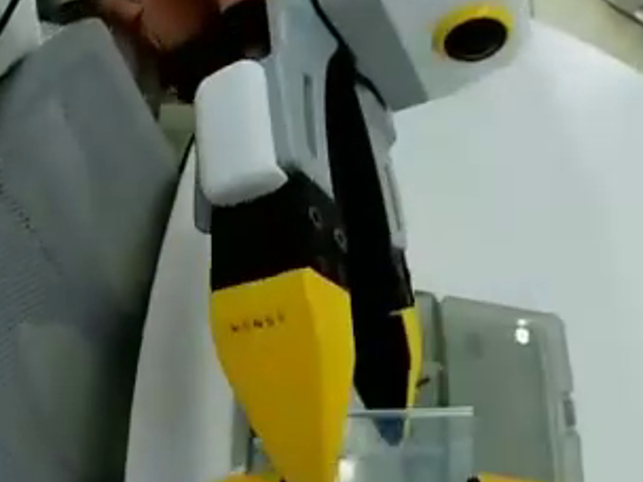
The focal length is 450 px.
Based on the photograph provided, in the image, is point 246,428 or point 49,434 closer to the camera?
point 49,434

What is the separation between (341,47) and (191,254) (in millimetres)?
225

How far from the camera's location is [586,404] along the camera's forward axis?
1.035ft

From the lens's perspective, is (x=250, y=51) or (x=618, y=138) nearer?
(x=250, y=51)

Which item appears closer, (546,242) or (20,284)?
(20,284)

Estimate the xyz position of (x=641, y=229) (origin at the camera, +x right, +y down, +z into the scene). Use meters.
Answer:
(0.394, -0.023, 0.455)

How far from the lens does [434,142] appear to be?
1.452 feet

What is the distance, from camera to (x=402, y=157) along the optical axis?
1.379 feet

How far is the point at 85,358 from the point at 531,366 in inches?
12.45

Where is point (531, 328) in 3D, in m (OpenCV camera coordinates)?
(0.162, 0.067, 0.315)

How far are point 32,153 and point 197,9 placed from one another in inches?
6.05

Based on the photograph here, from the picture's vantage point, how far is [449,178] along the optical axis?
0.42m

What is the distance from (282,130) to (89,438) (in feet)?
0.82

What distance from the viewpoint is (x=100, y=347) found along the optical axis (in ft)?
0.89

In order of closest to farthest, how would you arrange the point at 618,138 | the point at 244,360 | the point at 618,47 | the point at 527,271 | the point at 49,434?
the point at 244,360, the point at 49,434, the point at 527,271, the point at 618,138, the point at 618,47

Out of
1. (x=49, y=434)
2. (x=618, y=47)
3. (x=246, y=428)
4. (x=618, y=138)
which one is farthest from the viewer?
(x=618, y=47)

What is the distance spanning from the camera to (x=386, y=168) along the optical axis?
17.8 centimetres

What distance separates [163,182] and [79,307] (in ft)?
0.42

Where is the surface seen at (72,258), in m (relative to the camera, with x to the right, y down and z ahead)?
(-0.161, 0.008, 0.258)

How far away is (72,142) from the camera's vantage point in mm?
253

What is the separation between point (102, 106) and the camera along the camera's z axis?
0.892 feet

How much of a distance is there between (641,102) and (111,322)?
886 mm

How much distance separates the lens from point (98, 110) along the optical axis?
0.880ft
